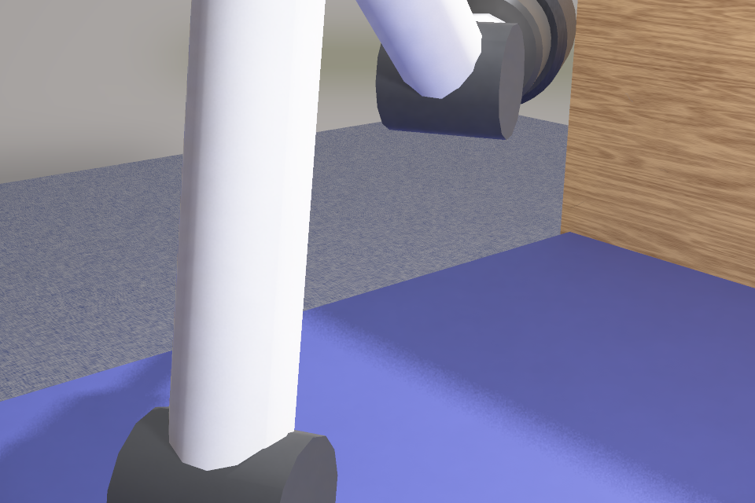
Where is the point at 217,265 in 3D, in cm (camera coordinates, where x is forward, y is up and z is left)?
(30.7, -0.4, 4.9)

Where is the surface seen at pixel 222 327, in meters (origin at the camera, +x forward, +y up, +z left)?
(0.309, -0.023, 0.048)

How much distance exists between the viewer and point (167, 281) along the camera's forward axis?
346.8cm

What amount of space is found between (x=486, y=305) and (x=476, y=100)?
408 mm

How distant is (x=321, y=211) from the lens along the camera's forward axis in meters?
4.281

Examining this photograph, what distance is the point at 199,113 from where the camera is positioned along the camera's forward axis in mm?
305

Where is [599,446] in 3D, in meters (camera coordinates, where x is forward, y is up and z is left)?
(0.625, -0.121, -0.138)

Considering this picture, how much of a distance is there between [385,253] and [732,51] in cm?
293.7

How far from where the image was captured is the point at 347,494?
0.570 meters

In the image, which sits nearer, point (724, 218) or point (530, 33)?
point (530, 33)

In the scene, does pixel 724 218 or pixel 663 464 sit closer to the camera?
pixel 663 464

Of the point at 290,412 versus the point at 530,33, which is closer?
the point at 290,412

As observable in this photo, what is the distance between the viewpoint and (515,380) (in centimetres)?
71.1

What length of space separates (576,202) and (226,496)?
0.766 m

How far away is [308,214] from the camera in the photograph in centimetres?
32.4

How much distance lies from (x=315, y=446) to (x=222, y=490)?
0.034 m

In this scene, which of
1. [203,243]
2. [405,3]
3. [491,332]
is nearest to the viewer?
[203,243]

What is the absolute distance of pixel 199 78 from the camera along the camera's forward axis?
30.5cm

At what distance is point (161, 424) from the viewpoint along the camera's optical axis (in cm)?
33.3

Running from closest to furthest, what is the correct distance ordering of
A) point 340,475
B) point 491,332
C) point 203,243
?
point 203,243 → point 340,475 → point 491,332

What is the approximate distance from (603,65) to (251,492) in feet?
2.450

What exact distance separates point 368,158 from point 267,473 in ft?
16.128

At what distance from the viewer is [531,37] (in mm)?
534
